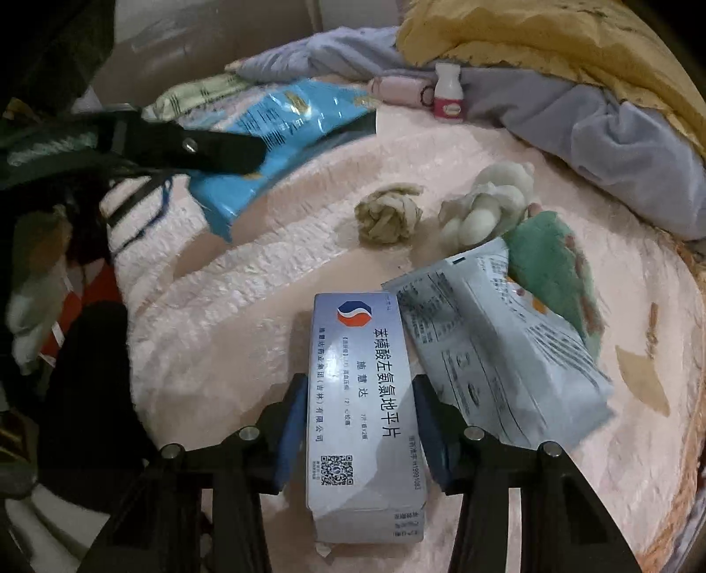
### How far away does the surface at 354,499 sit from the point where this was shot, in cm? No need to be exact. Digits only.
8

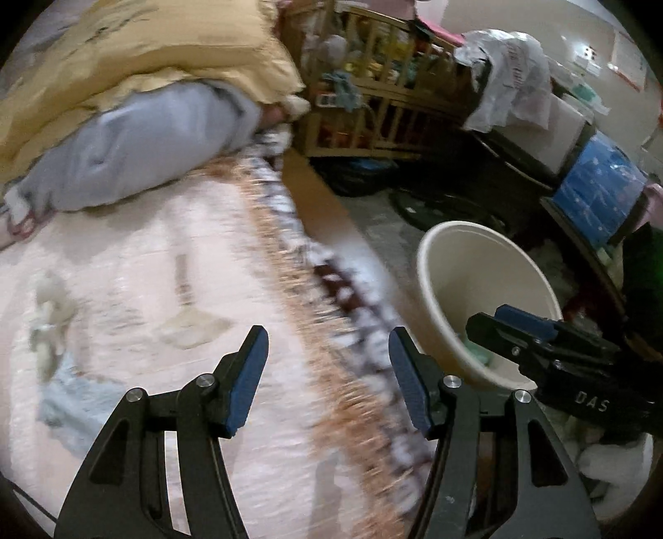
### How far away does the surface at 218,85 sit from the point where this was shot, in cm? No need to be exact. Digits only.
24

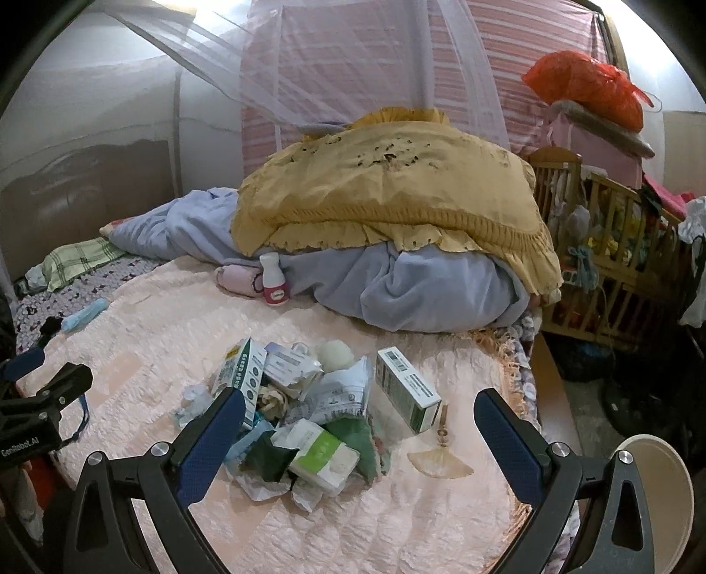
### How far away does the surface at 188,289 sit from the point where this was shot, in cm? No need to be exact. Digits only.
62

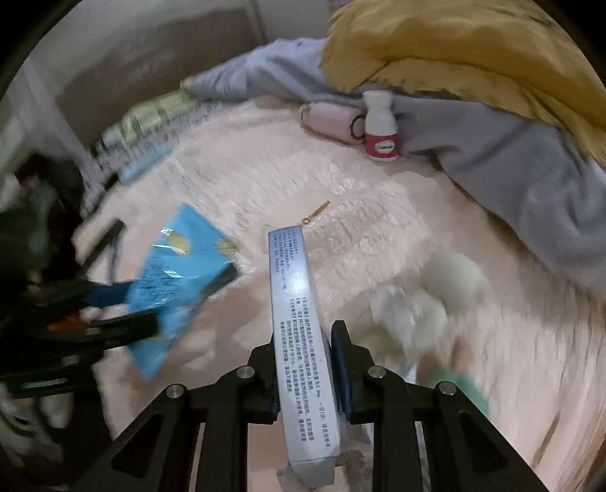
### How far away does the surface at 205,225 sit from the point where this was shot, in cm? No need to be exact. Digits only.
15

